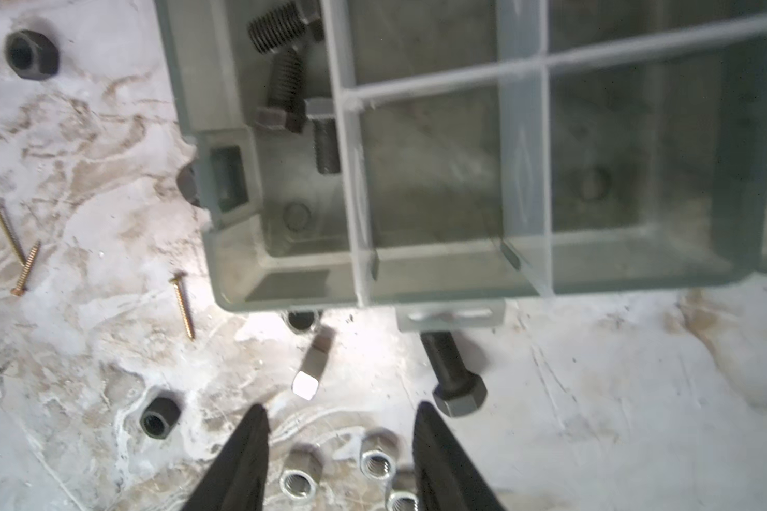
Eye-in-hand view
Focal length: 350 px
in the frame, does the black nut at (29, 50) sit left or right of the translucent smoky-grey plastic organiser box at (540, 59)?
left
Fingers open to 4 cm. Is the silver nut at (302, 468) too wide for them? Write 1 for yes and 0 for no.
0
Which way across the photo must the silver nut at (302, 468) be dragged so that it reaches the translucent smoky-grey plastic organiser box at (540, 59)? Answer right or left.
right
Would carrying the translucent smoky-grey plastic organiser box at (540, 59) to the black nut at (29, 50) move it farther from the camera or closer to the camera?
farther
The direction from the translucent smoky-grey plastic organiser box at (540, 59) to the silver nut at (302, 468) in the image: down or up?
down
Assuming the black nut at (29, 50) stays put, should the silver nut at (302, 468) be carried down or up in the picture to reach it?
up
